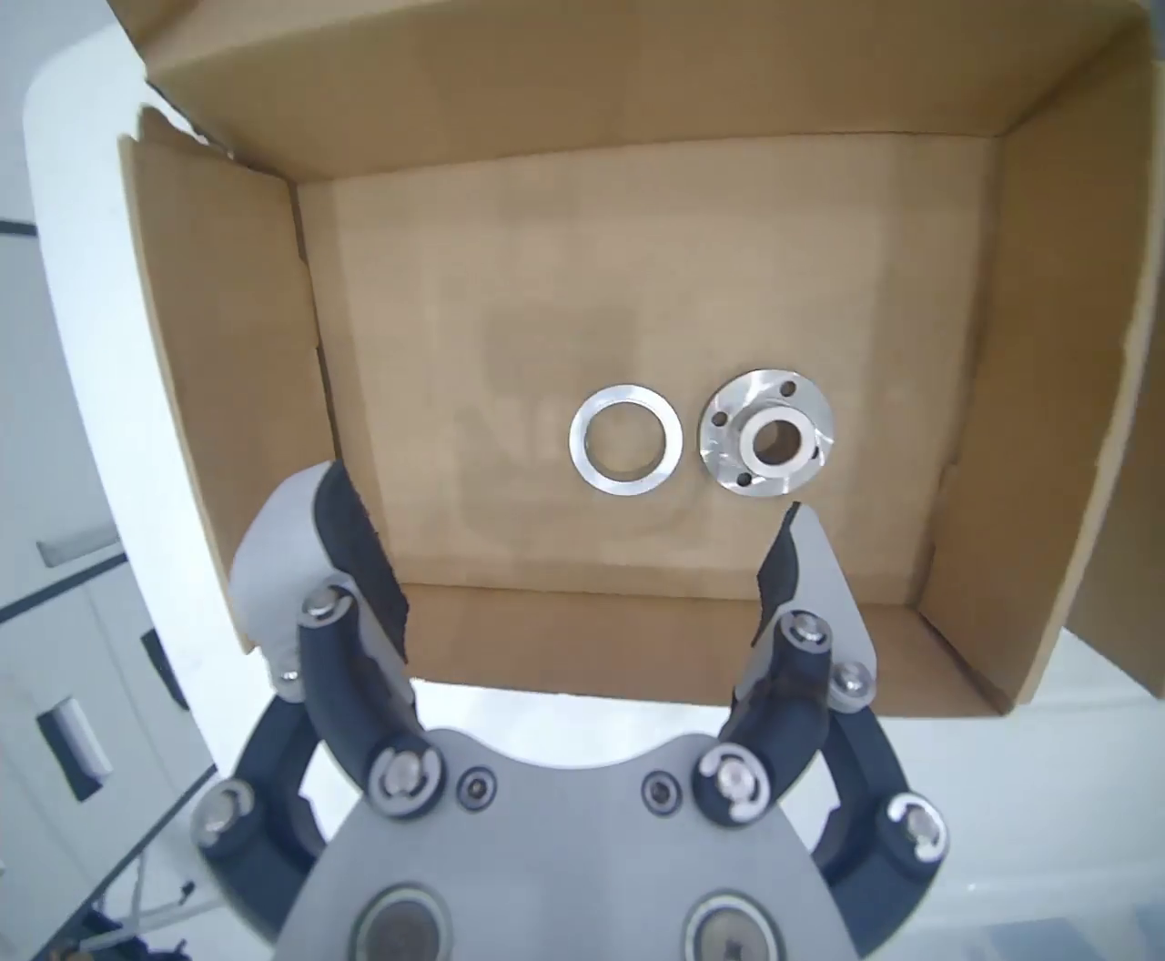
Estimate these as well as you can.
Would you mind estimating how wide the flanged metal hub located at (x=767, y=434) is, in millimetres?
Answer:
57 mm
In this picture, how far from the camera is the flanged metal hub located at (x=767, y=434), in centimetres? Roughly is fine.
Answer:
Close to 18 cm.
